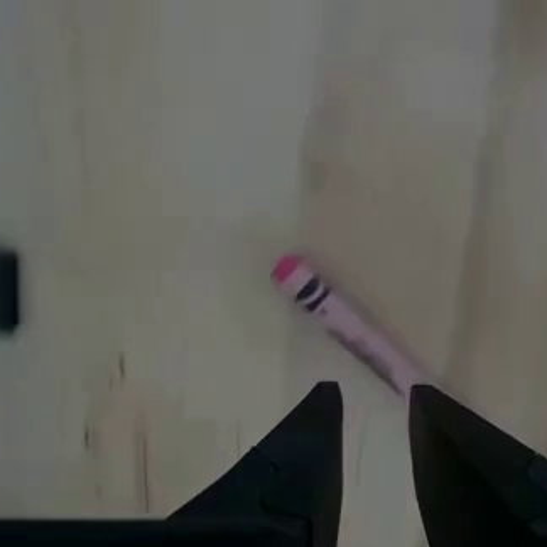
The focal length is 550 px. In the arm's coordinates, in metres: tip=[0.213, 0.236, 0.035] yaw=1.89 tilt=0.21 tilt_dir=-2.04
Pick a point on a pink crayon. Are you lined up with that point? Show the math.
Pink crayon: at (308, 289)
Where the gripper would land: (390, 339)
Gap right in the picture: about -0.023 m
Gap up in the picture: about 0.014 m
Picture right, in the arm's axes = (cos(yaw), sin(yaw)) = (cos(1.89), sin(1.89)) = (-0.314, 0.949)
Picture up, in the arm's axes = (-sin(yaw), cos(yaw)) = (-0.949, -0.314)
Move = gap right * picture right + gap up * picture up = -0.023 * (-0.314, 0.949) + 0.014 * (-0.949, -0.314) = (-0.006, -0.026) m
Target = tip + move = (0.213, 0.236) + (-0.006, -0.026) = (0.207, 0.210) m
Distance to move = sqrt((-0.006)^2 + (-0.026)^2) = 0.027 m
Lined up (within 0.02 m)? 0.027 >= 0.02, so no
